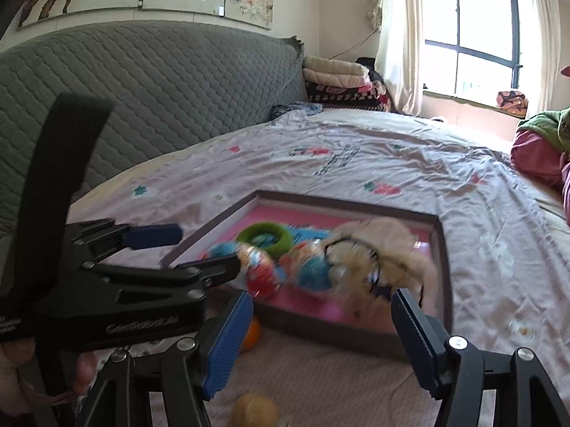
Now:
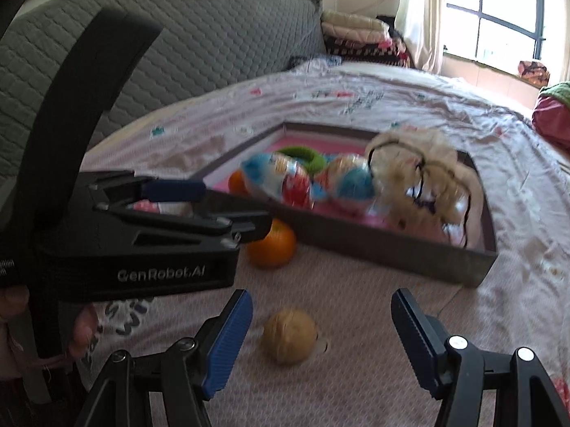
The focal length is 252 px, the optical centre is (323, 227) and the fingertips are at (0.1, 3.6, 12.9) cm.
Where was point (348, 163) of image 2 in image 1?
[308, 252]
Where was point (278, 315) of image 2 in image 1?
[243, 399]
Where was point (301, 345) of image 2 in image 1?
[262, 425]
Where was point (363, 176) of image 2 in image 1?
[321, 267]
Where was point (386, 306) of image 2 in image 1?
[342, 388]
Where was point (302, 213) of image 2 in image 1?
[263, 306]
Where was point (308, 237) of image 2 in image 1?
[273, 323]
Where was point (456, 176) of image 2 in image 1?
[409, 268]
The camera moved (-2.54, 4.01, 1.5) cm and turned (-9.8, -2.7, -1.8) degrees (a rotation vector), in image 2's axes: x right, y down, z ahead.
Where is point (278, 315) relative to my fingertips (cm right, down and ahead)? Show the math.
Same point in image 1: (243, 399)
Lens distortion: too large to triangulate
Depth by eye ≈ 14.5 cm
Right of the camera ≈ -2.8 cm
Down from the camera ≈ 5.4 cm
Offset = (right, down, depth) − fingertips = (-2.8, 5.4, 14.5) − (0.1, 3.6, 12.9) = (-2.9, 1.8, 1.6) cm
Would the fingertips close on that exact spot? no
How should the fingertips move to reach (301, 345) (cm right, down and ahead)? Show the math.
Same point in image 1: (262, 425)
Lens distortion: too large to triangulate
Depth by eye ≈ 13.5 cm
Right of the camera ≈ -1.3 cm
Down from the camera ≈ 6.9 cm
Offset = (right, down, depth) − fingertips = (-1.3, 6.9, 13.5) − (0.1, 3.6, 12.9) = (-1.4, 3.3, 0.6) cm
Would the fingertips close on that exact spot? no
